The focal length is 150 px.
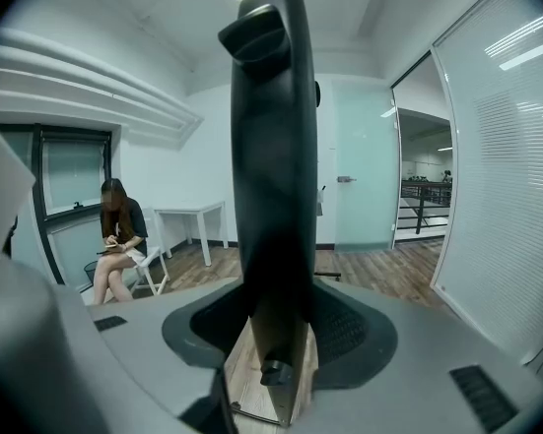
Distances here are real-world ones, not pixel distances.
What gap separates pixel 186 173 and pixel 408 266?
3391 millimetres

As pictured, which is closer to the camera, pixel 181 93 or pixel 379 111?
pixel 379 111

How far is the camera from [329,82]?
144.9 cm

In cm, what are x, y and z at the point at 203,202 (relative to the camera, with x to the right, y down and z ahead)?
(-97.5, -20.2, 203.3)

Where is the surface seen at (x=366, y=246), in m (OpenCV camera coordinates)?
(1.347, 0.442, 1.908)

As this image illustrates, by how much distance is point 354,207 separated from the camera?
1808mm

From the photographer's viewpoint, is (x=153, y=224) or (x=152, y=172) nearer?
(x=153, y=224)

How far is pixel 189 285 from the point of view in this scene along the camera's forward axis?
1.432 m

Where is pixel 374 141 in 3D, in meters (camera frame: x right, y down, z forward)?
(1.324, -0.956, 1.525)

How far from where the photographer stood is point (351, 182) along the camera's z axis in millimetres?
1735

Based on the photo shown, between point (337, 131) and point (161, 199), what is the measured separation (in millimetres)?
2587

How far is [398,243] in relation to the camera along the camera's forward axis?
6.383ft

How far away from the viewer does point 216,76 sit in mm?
1714

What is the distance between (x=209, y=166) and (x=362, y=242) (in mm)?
2488

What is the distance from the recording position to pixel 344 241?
196.2 cm

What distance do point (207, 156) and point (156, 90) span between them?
3.723 ft

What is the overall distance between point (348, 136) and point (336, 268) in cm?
163.8

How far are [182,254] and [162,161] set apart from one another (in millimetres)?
1419

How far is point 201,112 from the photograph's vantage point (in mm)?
1889

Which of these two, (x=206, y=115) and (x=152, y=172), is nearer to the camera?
(x=152, y=172)

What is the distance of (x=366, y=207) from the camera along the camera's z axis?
1.770m
